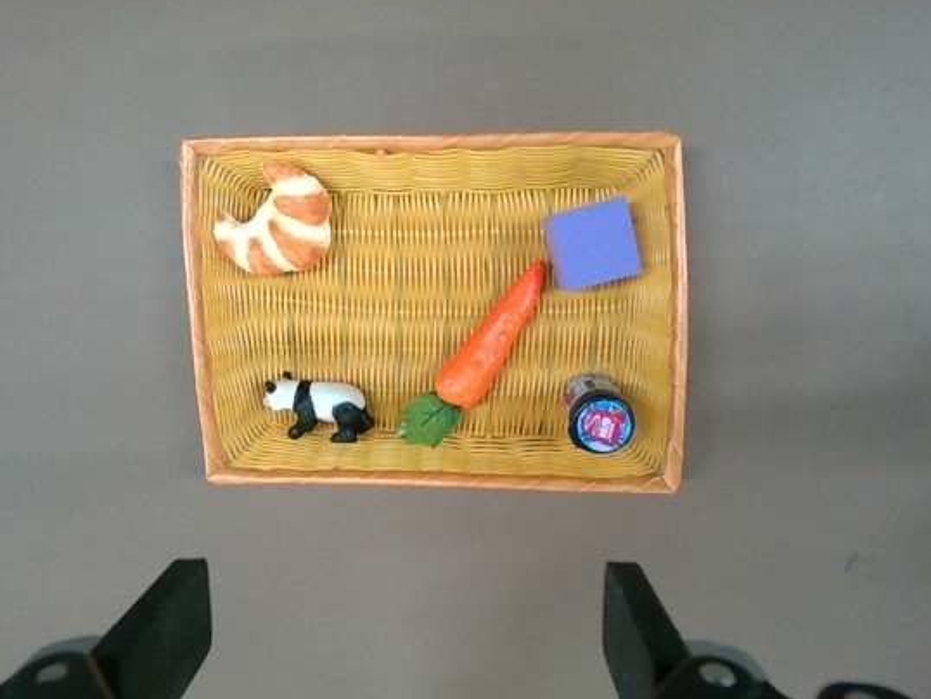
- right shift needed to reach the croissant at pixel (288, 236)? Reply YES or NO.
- NO
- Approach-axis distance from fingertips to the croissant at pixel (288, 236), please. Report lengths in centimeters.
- Something like 39.7 cm.
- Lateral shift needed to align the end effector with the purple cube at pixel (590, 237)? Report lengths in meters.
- Just about 0.119 m right.
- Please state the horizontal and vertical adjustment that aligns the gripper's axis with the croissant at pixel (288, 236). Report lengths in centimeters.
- The gripper should go 12.2 cm left and 12.0 cm up.
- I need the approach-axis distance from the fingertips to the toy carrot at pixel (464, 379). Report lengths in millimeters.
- 400 mm more.
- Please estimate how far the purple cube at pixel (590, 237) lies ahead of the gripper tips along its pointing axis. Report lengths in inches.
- I'd say 14.3 in.
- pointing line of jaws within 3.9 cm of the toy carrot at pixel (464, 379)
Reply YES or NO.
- YES
